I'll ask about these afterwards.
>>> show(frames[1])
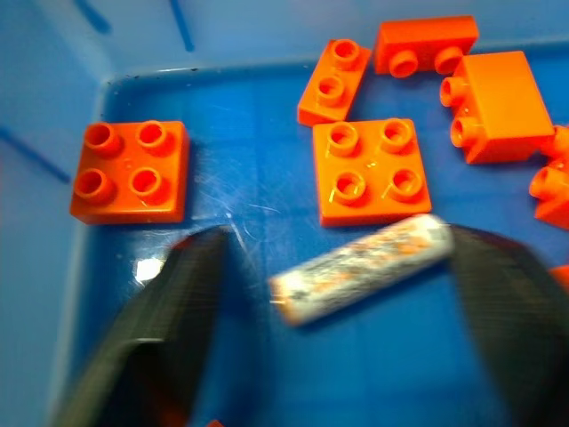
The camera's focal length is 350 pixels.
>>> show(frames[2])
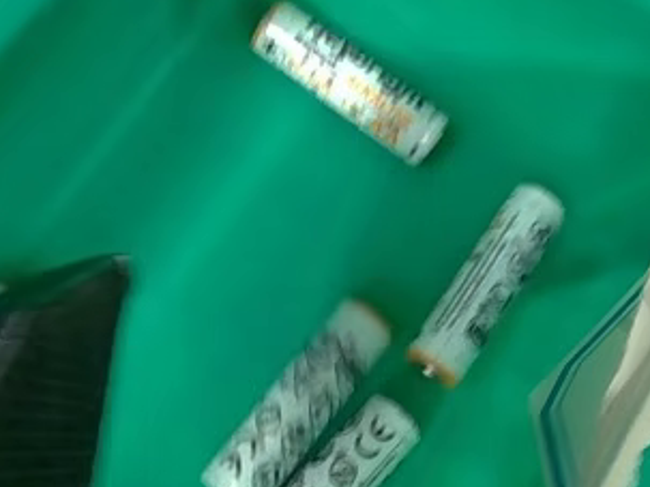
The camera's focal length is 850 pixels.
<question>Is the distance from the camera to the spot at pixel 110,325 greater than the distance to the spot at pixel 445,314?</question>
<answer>no</answer>
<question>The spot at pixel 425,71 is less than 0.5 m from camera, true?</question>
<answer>yes</answer>
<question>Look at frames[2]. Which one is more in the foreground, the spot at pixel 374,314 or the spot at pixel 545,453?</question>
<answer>the spot at pixel 545,453</answer>
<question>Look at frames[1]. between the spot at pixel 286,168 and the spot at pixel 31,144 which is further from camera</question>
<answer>the spot at pixel 286,168</answer>
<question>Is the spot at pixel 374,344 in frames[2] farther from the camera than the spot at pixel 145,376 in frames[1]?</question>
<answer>yes</answer>
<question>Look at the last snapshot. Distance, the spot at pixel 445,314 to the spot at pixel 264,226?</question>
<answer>0.049 m</answer>
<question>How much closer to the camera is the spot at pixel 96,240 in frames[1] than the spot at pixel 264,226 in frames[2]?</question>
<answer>0.102 m</answer>
